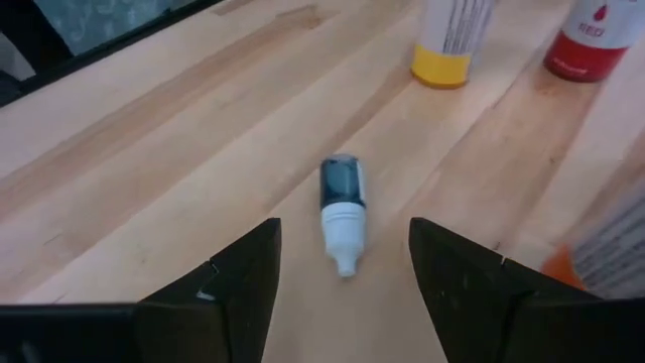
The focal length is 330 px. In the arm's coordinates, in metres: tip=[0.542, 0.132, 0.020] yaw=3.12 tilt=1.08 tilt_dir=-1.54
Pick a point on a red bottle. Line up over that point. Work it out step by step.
Red bottle: at (598, 40)
Spot straight below the gripper: (352, 254)
Offset right in the picture ≈ 0.134 m
Offset up in the picture ≈ 0.109 m
Picture right, in the arm's axes = (cos(yaw), sin(yaw)) = (cos(3.12), sin(3.12)) = (-1.000, 0.022)
Picture up, in the arm's axes = (-sin(yaw), cos(yaw)) = (-0.022, -1.000)
Move = offset right × picture right + offset up × picture up = 0.134 × (-1.000, 0.022) + 0.109 × (-0.022, -1.000) = (-0.136, -0.106) m
New position = tip + move = (0.542, 0.132) + (-0.136, -0.106) = (0.406, 0.026) m
Distance to move = √((-0.136)² + (-0.106)²) = 0.172 m
Already lined up (within 0.02 m)? 0.172 ≥ 0.02, so no
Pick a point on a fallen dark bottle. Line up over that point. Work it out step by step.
Fallen dark bottle: at (342, 211)
Spot straight below the gripper: (352, 254)
Offset right in the picture ≈ -0.003 m
Offset up in the picture ≈ 0.014 m
Picture right, in the arm's axes = (cos(yaw), sin(yaw)) = (cos(3.12), sin(3.12)) = (-1.000, 0.022)
Picture up, in the arm's axes = (-sin(yaw), cos(yaw)) = (-0.022, -1.000)
Move = offset right × picture right + offset up × picture up = -0.003 × (-1.000, 0.022) + 0.014 × (-0.022, -1.000) = (0.003, -0.014) m
New position = tip + move = (0.542, 0.132) + (0.003, -0.014) = (0.545, 0.118) m
Distance to move = √(0.003² + (-0.014)²) = 0.014 m
Already lined up (within 0.02 m)? 0.014 < 0.02, so yes
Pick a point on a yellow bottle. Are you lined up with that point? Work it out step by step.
Yellow bottle: at (448, 40)
Spot straight below the gripper: (352, 254)
Offset right in the picture ≈ 0.056 m
Offset up in the picture ≈ 0.107 m
Picture right, in the arm's axes = (cos(yaw), sin(yaw)) = (cos(3.12), sin(3.12)) = (-1.000, 0.022)
Picture up, in the arm's axes = (-sin(yaw), cos(yaw)) = (-0.022, -1.000)
Move = offset right × picture right + offset up × picture up = 0.056 × (-1.000, 0.022) + 0.107 × (-0.022, -1.000) = (-0.058, -0.106) m
New position = tip + move = (0.542, 0.132) + (-0.058, -0.106) = (0.484, 0.026) m
Distance to move = √((-0.058)² + (-0.106)²) = 0.121 m
Lined up (within 0.02 m)? 0.121 ≥ 0.02, so no
